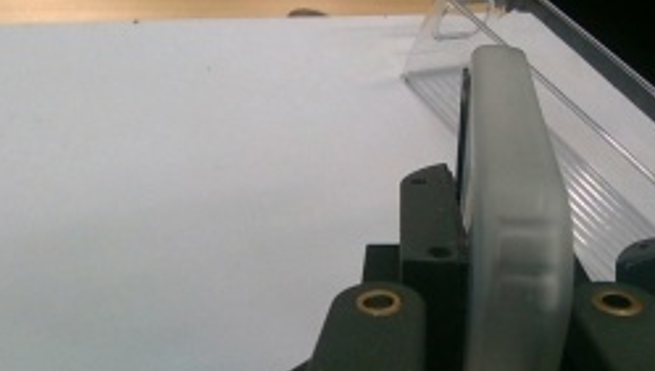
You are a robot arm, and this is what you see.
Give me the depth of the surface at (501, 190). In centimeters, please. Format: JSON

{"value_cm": 7.3}

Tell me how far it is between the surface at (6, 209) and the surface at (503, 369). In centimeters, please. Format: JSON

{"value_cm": 23.8}

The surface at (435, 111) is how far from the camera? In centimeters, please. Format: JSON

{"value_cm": 39.3}

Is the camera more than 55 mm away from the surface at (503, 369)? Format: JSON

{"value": true}

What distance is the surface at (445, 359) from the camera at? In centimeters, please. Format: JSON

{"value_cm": 8.2}

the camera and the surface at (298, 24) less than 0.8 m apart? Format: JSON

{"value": true}

